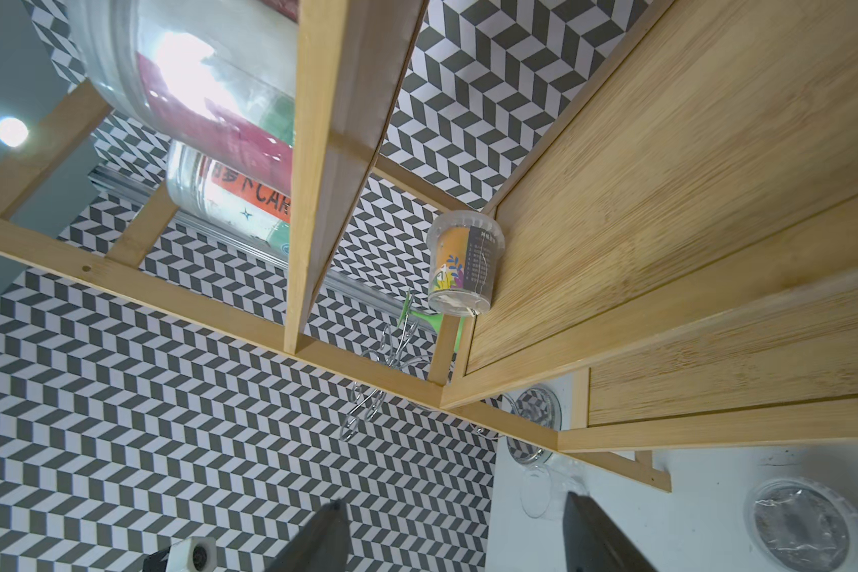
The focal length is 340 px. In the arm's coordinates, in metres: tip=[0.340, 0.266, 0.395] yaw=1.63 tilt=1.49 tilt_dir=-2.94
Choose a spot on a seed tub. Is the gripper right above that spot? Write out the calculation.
Seed tub: pixel (464, 263)
Going straight down, the gripper lands at: (602, 561)
Offset right in the picture ≈ -0.011 m
Offset up in the picture ≈ 0.189 m
Picture right, in the arm's axes = (cos(yaw), sin(yaw)) = (cos(1.63), sin(1.63)) = (-0.059, 0.998)
Picture up, in the arm's axes = (-sin(yaw), cos(yaw)) = (-0.998, -0.059)
Move = offset right × picture right + offset up × picture up = -0.011 × (-0.059, 0.998) + 0.189 × (-0.998, -0.059) = (-0.188, -0.022) m
Target = tip + move = (0.340, 0.266) + (-0.188, -0.022) = (0.152, 0.244) m
Distance to move = √((-0.188)² + (-0.022)²) = 0.189 m
Lined up (within 0.02 m)? 0.189 ≥ 0.02, so no
